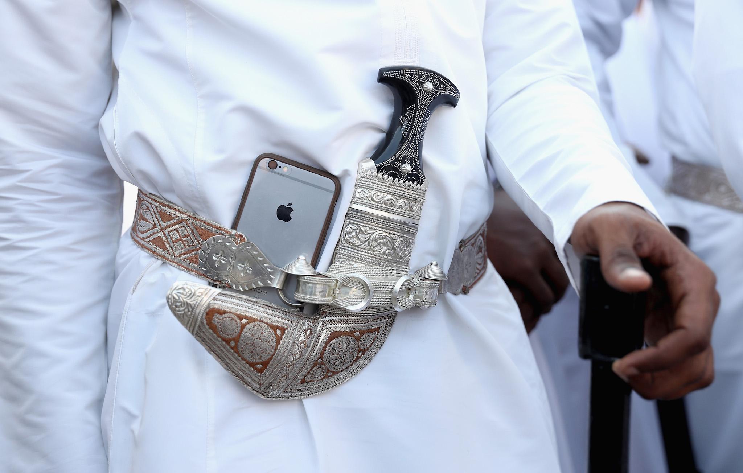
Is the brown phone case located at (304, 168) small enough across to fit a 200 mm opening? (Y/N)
Y
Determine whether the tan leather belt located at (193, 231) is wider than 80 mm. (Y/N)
N
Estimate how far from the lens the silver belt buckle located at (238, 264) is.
776 mm
